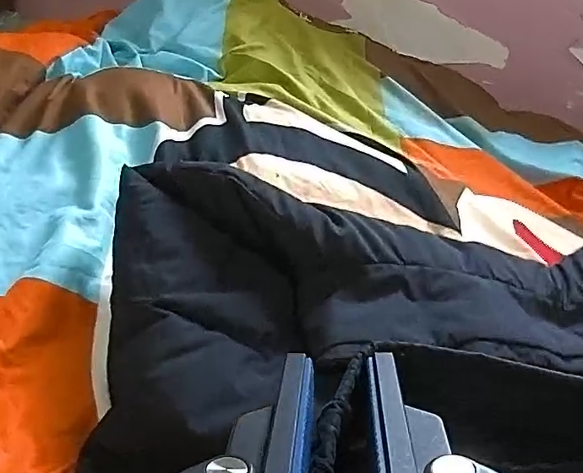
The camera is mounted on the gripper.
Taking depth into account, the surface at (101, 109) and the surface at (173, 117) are 80 mm apart.
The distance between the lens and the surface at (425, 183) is 545 mm.
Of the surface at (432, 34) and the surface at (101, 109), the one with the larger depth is the surface at (432, 34).
